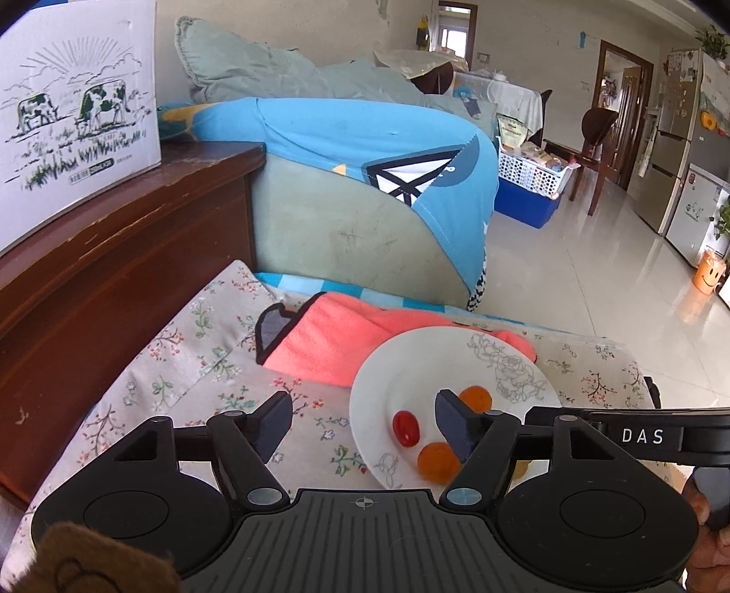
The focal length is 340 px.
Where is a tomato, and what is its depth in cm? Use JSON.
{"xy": [406, 427], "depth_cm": 25.5}
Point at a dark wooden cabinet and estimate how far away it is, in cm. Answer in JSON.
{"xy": [91, 256], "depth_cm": 19.3}
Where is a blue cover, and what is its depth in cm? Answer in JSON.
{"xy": [365, 151], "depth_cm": 35.6}
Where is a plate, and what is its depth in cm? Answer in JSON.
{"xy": [402, 370], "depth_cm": 31.3}
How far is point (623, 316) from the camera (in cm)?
105.5
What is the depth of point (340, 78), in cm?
93.6
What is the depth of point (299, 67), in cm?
80.0
